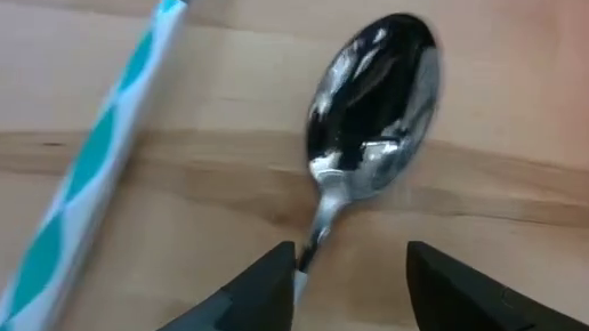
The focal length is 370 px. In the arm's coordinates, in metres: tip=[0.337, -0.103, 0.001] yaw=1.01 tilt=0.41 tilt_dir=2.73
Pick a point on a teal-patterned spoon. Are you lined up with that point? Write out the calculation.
Teal-patterned spoon: pixel (43, 279)
Going straight down, the gripper lands at: (359, 256)
Error right in the picture ≈ -0.091 m
Error up in the picture ≈ -0.007 m
Picture right, in the arm's axes = (cos(yaw), sin(yaw)) = (cos(1.01), sin(1.01)) = (0.532, 0.847)
Picture up, in the arm's axes = (-sin(yaw), cos(yaw)) = (-0.847, 0.532)
Move = error right × picture right + error up × picture up = -0.091 × (0.532, 0.847) + (-0.007) × (-0.847, 0.532) = (-0.042, -0.081) m
Target = tip + move = (0.337, -0.103) + (-0.042, -0.081) = (0.295, -0.184) m
Distance to move = √((-0.042)² + (-0.081)²) = 0.091 m
Lined up (within 0.02 m)? 0.091 ≥ 0.02, so no
